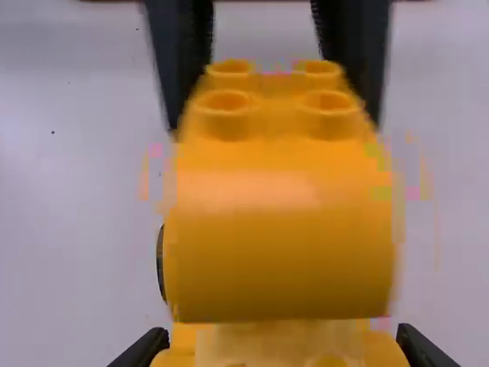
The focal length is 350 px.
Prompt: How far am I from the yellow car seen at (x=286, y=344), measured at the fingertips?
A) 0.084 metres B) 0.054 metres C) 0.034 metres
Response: C)

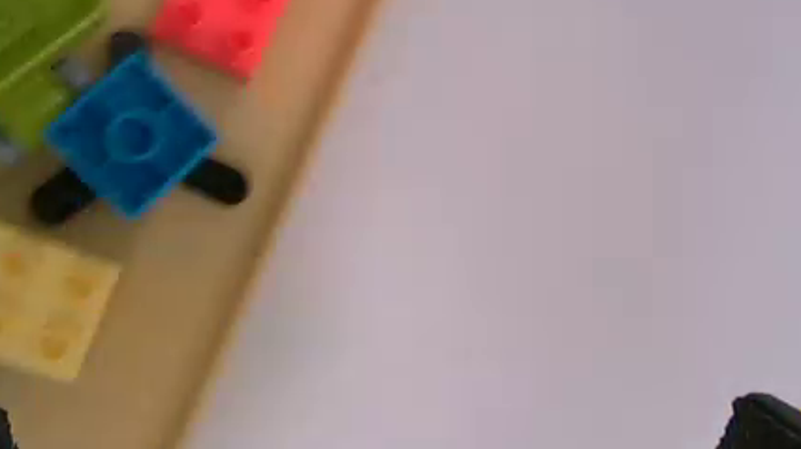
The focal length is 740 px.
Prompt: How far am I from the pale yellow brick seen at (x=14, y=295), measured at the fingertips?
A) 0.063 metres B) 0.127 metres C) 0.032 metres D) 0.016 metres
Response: B)

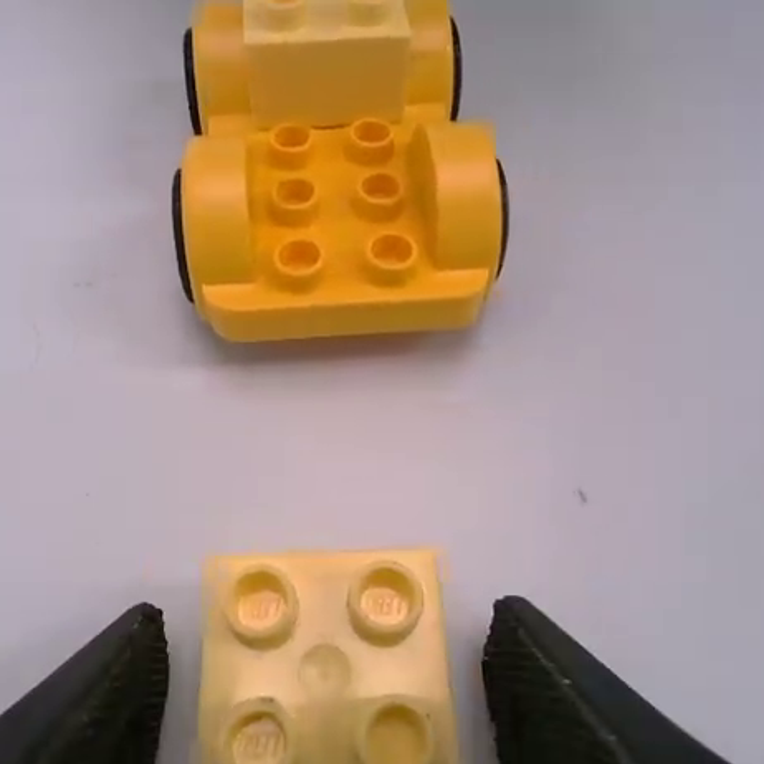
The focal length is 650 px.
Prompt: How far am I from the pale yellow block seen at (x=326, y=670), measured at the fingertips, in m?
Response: 0.014 metres

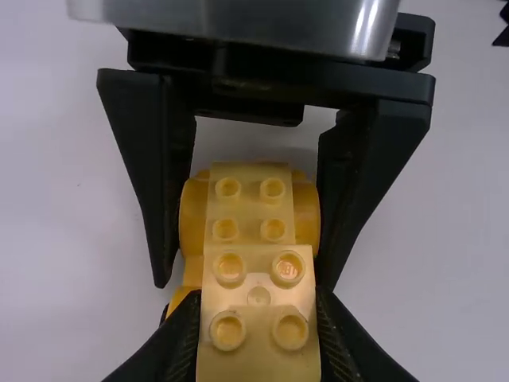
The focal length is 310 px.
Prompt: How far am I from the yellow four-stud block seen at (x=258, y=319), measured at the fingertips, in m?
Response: 0.011 metres

